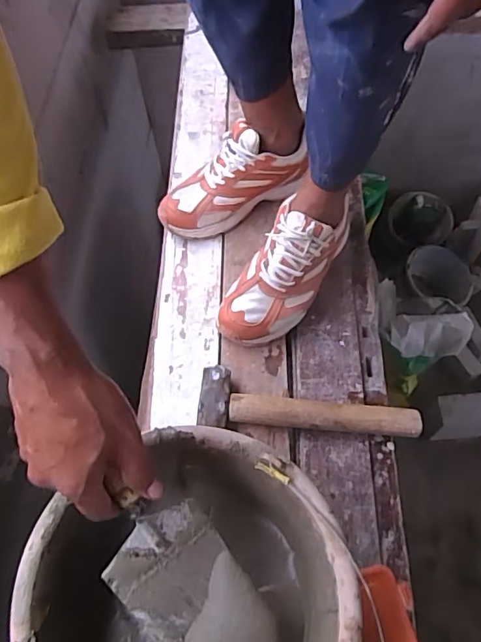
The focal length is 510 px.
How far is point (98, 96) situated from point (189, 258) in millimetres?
660

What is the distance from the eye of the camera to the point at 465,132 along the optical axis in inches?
79.15

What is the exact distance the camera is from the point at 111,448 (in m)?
0.360

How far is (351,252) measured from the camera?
2.671 ft

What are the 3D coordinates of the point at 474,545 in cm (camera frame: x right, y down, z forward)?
(74.7, 71.6, 163.1)

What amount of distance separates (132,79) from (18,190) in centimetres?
152.0

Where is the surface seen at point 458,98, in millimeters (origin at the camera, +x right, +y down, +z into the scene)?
(730, -743, 1714)

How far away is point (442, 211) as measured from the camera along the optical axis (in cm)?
200.5

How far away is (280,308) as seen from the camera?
70.7 centimetres

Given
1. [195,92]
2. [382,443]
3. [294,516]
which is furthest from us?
[195,92]

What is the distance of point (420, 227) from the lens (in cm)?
201.5

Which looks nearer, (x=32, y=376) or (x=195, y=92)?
(x=32, y=376)

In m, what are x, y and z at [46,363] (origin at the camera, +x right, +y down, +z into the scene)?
(-0.124, 0.027, 0.328)

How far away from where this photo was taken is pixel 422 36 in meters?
0.426

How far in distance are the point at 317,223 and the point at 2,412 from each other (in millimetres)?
575

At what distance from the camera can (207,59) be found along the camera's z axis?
1.036 metres

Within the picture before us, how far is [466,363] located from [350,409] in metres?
1.353

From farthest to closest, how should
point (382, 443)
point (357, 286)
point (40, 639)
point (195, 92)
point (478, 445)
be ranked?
point (478, 445), point (195, 92), point (357, 286), point (382, 443), point (40, 639)

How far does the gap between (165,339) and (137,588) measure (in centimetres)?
36.9

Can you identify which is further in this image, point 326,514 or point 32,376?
point 326,514

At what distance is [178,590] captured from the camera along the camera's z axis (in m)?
0.433

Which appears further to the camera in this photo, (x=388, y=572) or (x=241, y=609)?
(x=388, y=572)

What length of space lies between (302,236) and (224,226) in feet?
0.620
